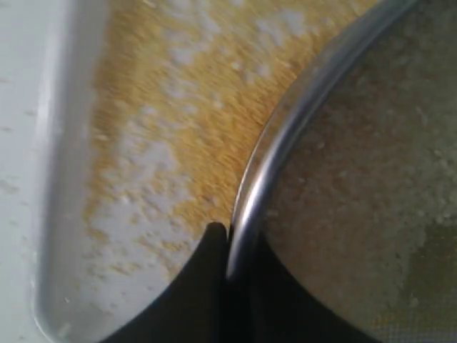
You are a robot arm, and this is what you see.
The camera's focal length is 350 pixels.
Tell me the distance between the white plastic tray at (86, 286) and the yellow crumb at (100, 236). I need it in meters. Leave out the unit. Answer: 0.025
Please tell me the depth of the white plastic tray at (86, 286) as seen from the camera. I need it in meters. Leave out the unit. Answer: 0.160
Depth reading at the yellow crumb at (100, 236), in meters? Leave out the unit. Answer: 0.155
